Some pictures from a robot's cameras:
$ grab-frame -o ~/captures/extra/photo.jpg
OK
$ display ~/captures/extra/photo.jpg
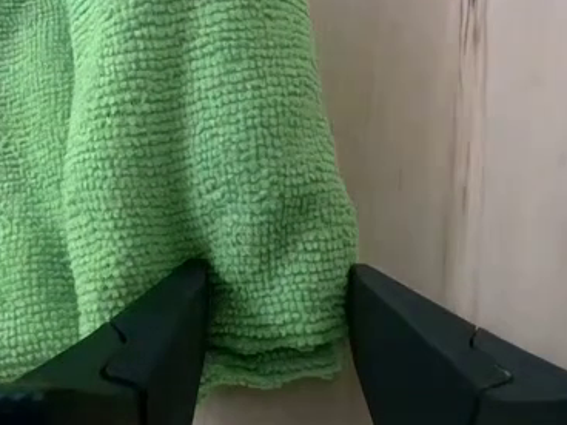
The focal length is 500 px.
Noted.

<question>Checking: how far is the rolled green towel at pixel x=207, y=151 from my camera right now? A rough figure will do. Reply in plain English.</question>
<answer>The camera sees the rolled green towel at pixel x=207, y=151 at a depth of 94 millimetres.</answer>
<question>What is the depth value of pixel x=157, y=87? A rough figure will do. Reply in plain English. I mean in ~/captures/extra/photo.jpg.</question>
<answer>The depth of pixel x=157, y=87 is 93 millimetres.</answer>
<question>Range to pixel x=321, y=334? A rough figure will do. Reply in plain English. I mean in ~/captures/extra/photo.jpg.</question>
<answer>Pixel x=321, y=334 is at a depth of 97 millimetres.</answer>
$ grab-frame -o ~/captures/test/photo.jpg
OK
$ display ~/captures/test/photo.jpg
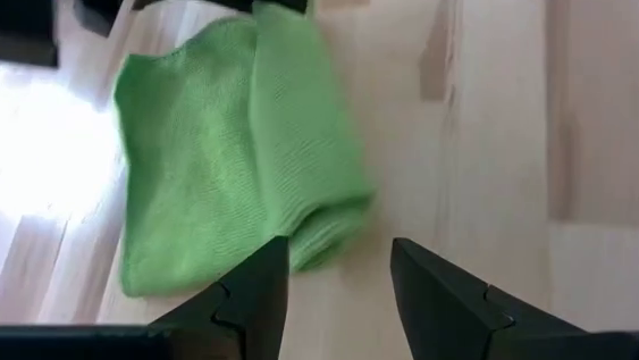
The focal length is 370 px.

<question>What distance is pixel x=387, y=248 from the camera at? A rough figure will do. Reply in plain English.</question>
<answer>Looking through the camera, pixel x=387, y=248 is about 167 millimetres away.</answer>
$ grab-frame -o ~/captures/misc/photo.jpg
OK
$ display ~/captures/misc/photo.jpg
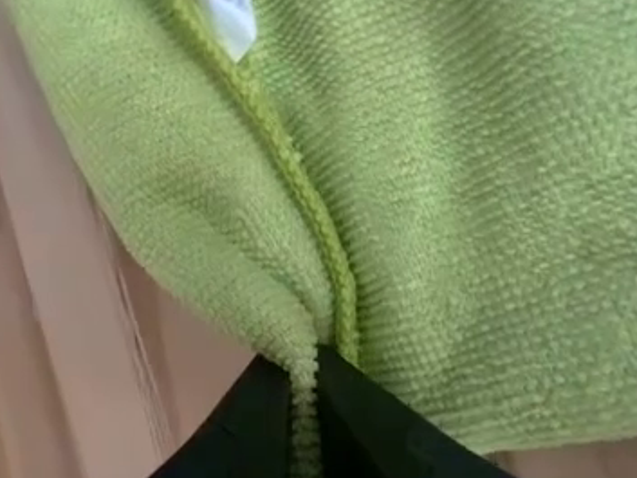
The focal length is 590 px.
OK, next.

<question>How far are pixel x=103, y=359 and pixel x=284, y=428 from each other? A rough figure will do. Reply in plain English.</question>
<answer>A straight line from pixel x=103, y=359 to pixel x=284, y=428 would be 99 millimetres long.</answer>
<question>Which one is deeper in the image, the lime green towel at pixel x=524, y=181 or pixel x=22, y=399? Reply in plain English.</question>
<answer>Of the two, pixel x=22, y=399 and the lime green towel at pixel x=524, y=181, the farther is pixel x=22, y=399.</answer>
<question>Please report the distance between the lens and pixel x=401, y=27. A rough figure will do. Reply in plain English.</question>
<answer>From where the picture was taken, pixel x=401, y=27 is about 107 millimetres away.</answer>
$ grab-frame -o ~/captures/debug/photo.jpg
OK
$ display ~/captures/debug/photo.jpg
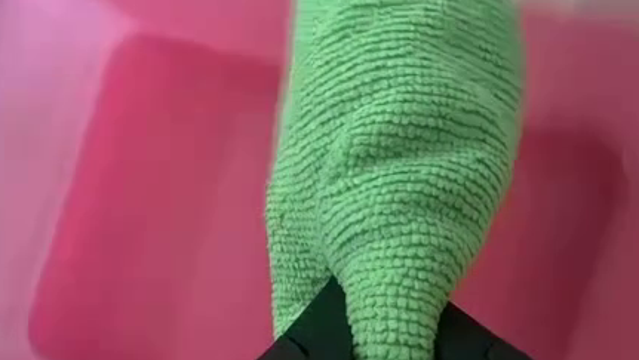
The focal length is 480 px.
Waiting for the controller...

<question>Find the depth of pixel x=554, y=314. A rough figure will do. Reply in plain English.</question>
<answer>Relative to the camera, pixel x=554, y=314 sits at a depth of 162 millimetres.</answer>
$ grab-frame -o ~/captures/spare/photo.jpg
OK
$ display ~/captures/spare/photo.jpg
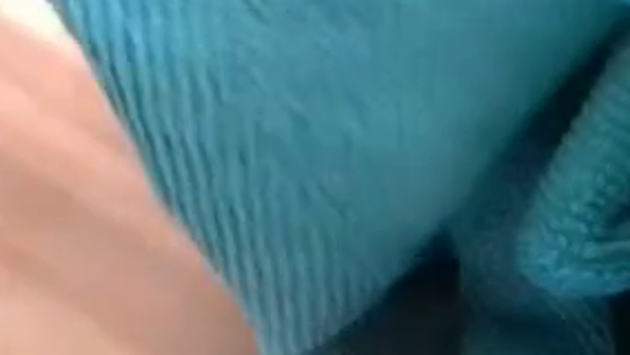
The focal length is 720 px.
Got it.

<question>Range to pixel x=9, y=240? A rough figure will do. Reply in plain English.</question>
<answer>From where the picture was taken, pixel x=9, y=240 is about 134 millimetres away.</answer>
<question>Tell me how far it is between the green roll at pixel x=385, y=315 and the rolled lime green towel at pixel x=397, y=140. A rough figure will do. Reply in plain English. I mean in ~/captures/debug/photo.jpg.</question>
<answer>The rolled lime green towel at pixel x=397, y=140 lies at a distance from the green roll at pixel x=385, y=315 of about 34 millimetres.</answer>
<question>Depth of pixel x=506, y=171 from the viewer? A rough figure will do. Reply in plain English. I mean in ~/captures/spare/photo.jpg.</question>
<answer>Along the camera's viewing axis, pixel x=506, y=171 is 88 millimetres out.</answer>
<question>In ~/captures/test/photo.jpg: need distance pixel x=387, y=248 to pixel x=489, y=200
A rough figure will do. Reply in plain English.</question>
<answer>In the real scene, pixel x=387, y=248 and pixel x=489, y=200 are separated by 49 millimetres, point to point.</answer>
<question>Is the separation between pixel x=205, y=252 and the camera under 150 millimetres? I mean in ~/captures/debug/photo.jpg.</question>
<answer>No</answer>
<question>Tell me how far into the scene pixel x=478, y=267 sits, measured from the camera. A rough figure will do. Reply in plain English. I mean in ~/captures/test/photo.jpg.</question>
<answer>The distance between the lens and pixel x=478, y=267 is 153 millimetres.</answer>
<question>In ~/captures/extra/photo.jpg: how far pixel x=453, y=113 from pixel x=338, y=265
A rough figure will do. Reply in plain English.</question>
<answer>distance from pixel x=453, y=113 to pixel x=338, y=265 is roughly 50 millimetres</answer>
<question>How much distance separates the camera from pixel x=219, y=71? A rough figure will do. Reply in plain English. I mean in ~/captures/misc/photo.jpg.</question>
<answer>The distance from the camera to pixel x=219, y=71 comes out to 120 millimetres.</answer>
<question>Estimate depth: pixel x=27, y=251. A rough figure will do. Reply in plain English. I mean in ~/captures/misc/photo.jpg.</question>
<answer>The camera sees pixel x=27, y=251 at a depth of 169 millimetres.</answer>
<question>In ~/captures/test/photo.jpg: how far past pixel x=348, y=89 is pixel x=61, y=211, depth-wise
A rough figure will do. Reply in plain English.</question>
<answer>The extra depth of pixel x=61, y=211 over pixel x=348, y=89 is 34 millimetres.</answer>
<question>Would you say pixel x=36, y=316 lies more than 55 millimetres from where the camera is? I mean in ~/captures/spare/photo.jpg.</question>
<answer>Yes</answer>
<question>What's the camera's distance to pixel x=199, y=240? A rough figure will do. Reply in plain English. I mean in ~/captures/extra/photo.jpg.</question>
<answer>The distance between the lens and pixel x=199, y=240 is 97 millimetres.</answer>
